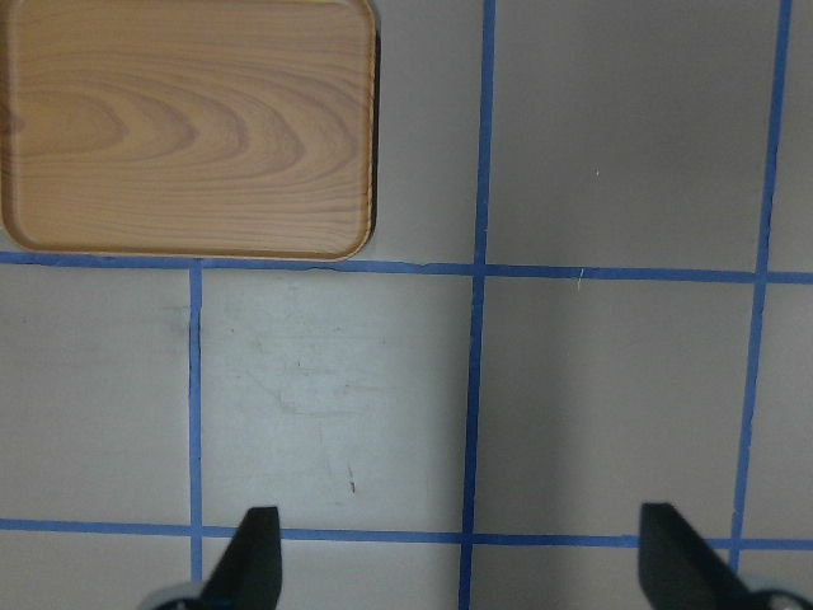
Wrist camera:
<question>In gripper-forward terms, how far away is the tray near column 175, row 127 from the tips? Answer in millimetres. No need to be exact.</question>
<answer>about 345 mm</answer>
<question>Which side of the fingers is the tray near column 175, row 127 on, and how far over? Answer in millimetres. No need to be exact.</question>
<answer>208 mm to the left</answer>
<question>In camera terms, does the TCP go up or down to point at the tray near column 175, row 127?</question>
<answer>up</answer>
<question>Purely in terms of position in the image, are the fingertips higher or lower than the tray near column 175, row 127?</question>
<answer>lower</answer>
